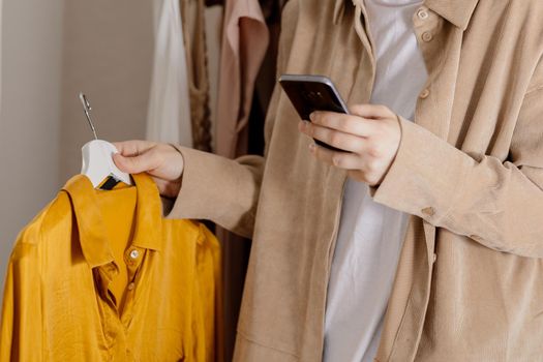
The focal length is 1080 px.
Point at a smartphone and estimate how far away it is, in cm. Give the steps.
Position in the image: (312, 97)
Opposite edges: (282, 74), (345, 151)
Apparent size = sqrt((345 - 282)**2 + (151 - 74)**2) = 99 px
True size ~ 13.4 cm
Distance from the camera = focal length * true size / apparent size = 1080 * 13.4 / 99 = 146.2 cm
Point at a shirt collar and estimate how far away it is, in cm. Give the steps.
Position in the image: (96, 223)
Opposite edges: (74, 216), (160, 218)
Apparent size = sqrt((160 - 74)**2 + (218 - 216)**2) = 86 px
True size ~ 12.9 cm
Distance from the camera = focal length * true size / apparent size = 1080 * 12.9 / 86 = 162.0 cm
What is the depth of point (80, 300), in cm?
164.6
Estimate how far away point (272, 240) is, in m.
1.79
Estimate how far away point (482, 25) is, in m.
1.57
